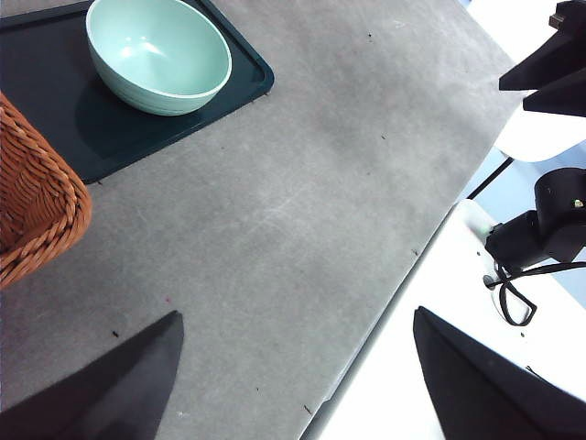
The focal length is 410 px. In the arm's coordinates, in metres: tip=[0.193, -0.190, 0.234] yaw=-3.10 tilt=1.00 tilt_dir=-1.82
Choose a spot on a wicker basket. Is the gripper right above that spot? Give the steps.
Wicker basket: pixel (46, 202)
Where the gripper would land: (176, 422)
Error right in the picture ~ -0.109 m
Error up in the picture ~ 0.115 m
Picture right, in the arm's axes = (cos(yaw), sin(yaw)) = (cos(-3.10), sin(-3.10)) = (-0.999, -0.042)
Picture up, in the arm's axes = (-sin(yaw), cos(yaw)) = (0.042, -0.999)
Move = error right * picture right + error up * picture up = -0.109 * (-0.999, -0.042) + 0.115 * (0.042, -0.999) = (0.114, -0.110) m
Target = tip + move = (0.193, -0.190) + (0.114, -0.110) = (0.307, -0.300) m
Length of the move = sqrt(0.114**2 + (-0.110)**2) = 0.158 m
Lined up (within 0.02 m)? 0.158 >= 0.02, so no
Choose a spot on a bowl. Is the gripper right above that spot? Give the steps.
Bowl: pixel (159, 54)
Where the gripper would land: (176, 422)
Error right in the picture ~ -0.072 m
Error up in the picture ~ 0.323 m
Picture right, in the arm's axes = (cos(yaw), sin(yaw)) = (cos(-3.10), sin(-3.10)) = (-0.999, -0.042)
Picture up, in the arm's axes = (-sin(yaw), cos(yaw)) = (0.042, -0.999)
Move = error right * picture right + error up * picture up = -0.072 * (-0.999, -0.042) + 0.323 * (0.042, -0.999) = (0.085, -0.320) m
Target = tip + move = (0.193, -0.190) + (0.085, -0.320) = (0.278, -0.510) m
Length of the move = sqrt(0.085**2 + (-0.320)**2) = 0.331 m
Lined up (within 0.02 m)? 0.331 >= 0.02, so no
